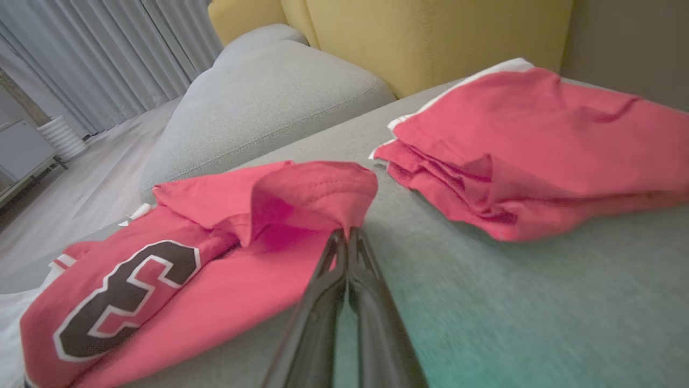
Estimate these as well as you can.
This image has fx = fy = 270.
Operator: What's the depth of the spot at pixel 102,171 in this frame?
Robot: Around 72.2 in.
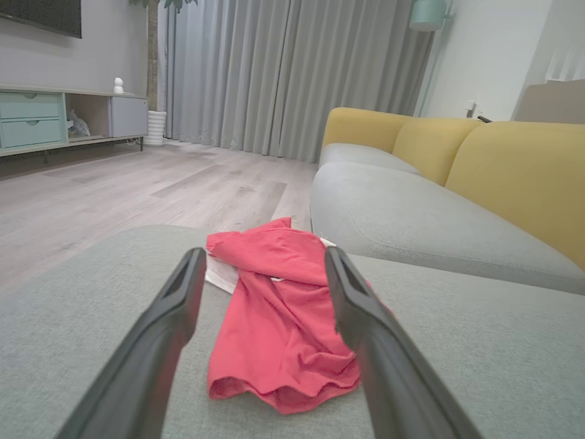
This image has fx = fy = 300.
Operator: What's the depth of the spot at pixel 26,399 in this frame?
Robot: Around 6.8 in.
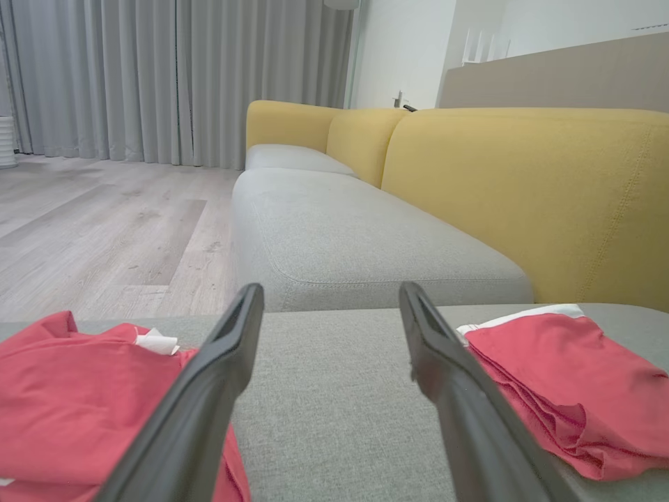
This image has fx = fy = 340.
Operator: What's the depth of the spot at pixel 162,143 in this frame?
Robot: Around 127.5 in.
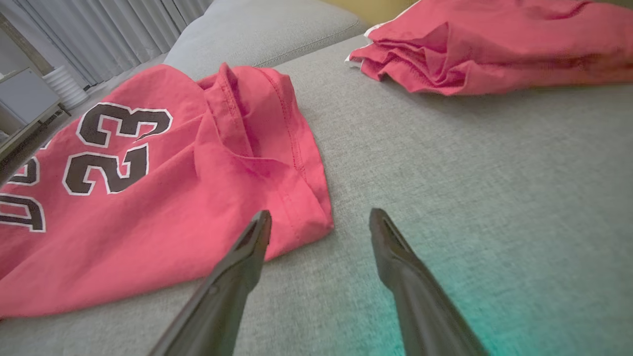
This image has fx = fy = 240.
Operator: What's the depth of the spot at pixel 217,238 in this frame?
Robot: Around 5.1 in.
